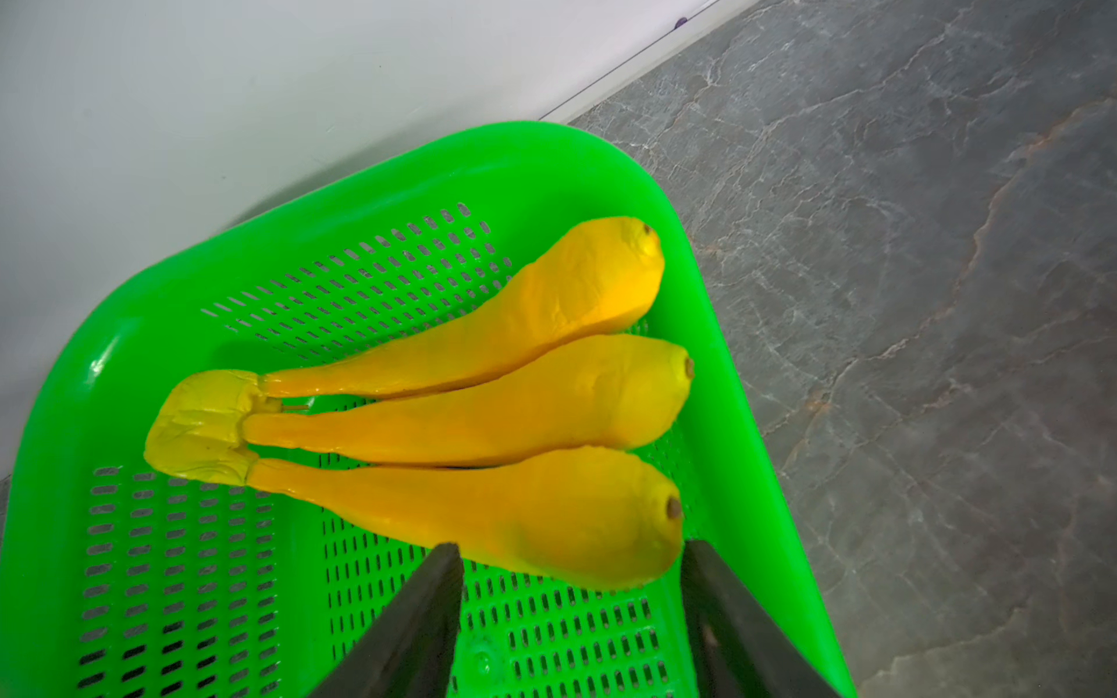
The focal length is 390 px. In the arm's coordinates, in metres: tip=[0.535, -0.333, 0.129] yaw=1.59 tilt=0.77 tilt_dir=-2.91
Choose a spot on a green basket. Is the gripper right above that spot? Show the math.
Green basket: at (544, 157)
Spot straight below the gripper: (564, 565)
Offset right in the image ≈ -0.006 m
Offset up in the image ≈ 0.114 m
Image right, in the arm's axes = (cos(yaw), sin(yaw)) = (cos(1.59), sin(1.59)) = (-0.019, 1.000)
Image up, in the arm's axes = (-sin(yaw), cos(yaw)) = (-1.000, -0.019)
Move = offset right × image right + offset up × image up = -0.006 × (-0.019, 1.000) + 0.114 × (-1.000, -0.019) = (-0.114, -0.008) m
Goal = tip + move = (0.535, -0.333) + (-0.114, -0.008) = (0.421, -0.341) m
Length of the move = √((-0.114)² + (-0.008)²) = 0.114 m
Lined up (within 0.02 m)? 0.114 ≥ 0.02, so no
